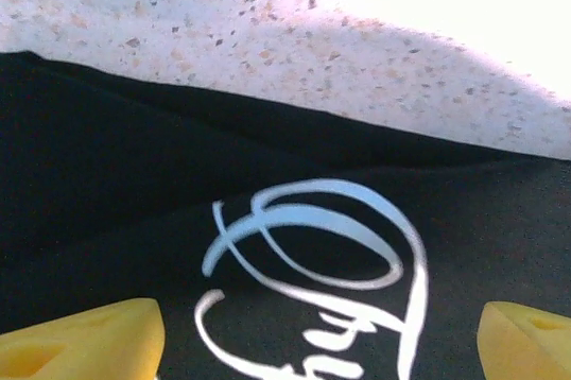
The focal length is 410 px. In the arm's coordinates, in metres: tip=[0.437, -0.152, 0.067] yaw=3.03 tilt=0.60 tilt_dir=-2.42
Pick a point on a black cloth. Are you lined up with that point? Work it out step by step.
Black cloth: at (322, 256)
Where the gripper would land, going straight down: (271, 278)
Gap right in the picture ≈ 0.016 m
Gap up in the picture ≈ 0.006 m
Picture right, in the arm's axes = (cos(yaw), sin(yaw)) = (cos(3.03), sin(3.03)) = (-0.994, 0.111)
Picture up, in the arm's axes = (-sin(yaw), cos(yaw)) = (-0.111, -0.994)
Move = gap right * picture right + gap up * picture up = 0.016 * (-0.994, 0.111) + 0.006 * (-0.111, -0.994) = (-0.017, -0.004) m
Goal = tip + move = (0.437, -0.152) + (-0.017, -0.004) = (0.420, -0.156) m
Length of the move = sqrt((-0.017)^2 + (-0.004)^2) = 0.017 m
Lined up (within 0.02 m)? 0.017 < 0.02, so yes
